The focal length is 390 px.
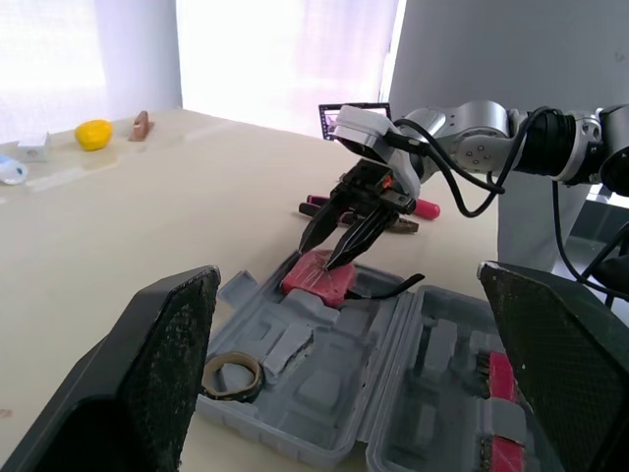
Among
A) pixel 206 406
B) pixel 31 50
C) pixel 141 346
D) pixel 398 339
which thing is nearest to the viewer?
pixel 141 346

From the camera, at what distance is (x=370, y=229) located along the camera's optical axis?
1.185ft

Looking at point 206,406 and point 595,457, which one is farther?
point 206,406

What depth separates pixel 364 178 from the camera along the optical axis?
355mm

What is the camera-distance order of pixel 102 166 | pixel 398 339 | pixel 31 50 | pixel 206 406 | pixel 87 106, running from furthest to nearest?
pixel 87 106
pixel 31 50
pixel 102 166
pixel 398 339
pixel 206 406

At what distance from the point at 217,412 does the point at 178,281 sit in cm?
18.5

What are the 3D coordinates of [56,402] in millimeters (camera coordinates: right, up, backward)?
(-38, -24, -56)

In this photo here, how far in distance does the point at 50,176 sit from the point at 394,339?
527mm

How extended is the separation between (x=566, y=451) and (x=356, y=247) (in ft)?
0.967

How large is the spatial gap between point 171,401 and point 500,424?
9.21 inches

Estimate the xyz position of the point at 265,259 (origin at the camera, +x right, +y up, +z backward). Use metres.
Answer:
(-0.053, -0.023, -0.401)

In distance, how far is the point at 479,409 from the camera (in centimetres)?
25.0

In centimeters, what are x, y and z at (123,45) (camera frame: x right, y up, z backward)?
(-44.8, 44.2, -88.2)

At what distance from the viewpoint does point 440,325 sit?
31.4 cm

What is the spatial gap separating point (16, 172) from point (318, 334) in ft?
1.618

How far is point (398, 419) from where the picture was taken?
9.46 inches

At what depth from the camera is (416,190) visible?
0.351 m

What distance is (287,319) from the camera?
31.5cm

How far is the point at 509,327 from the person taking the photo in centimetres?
8.8

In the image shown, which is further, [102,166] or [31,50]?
[31,50]

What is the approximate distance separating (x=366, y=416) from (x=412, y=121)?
24.5cm

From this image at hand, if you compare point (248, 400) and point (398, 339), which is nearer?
point (248, 400)

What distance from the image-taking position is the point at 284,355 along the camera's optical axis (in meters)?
0.273
